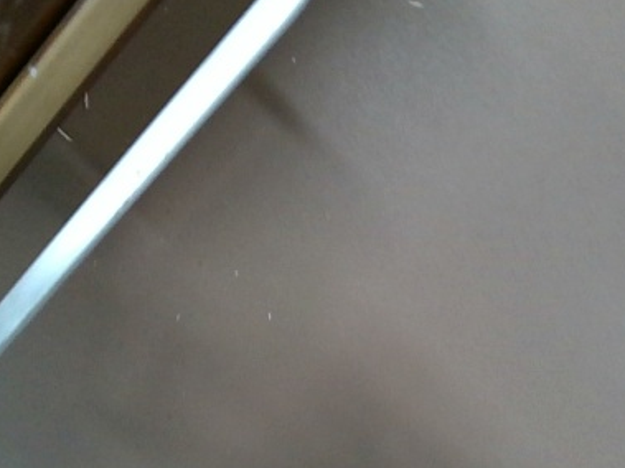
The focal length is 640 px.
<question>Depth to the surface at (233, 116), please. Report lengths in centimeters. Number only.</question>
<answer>29.1</answer>
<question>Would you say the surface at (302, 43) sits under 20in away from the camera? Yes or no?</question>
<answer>Yes</answer>
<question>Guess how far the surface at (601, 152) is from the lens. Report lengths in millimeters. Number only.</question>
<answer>289</answer>
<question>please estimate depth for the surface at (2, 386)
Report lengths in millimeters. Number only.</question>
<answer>305</answer>
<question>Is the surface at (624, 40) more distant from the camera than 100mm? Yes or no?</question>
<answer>Yes</answer>
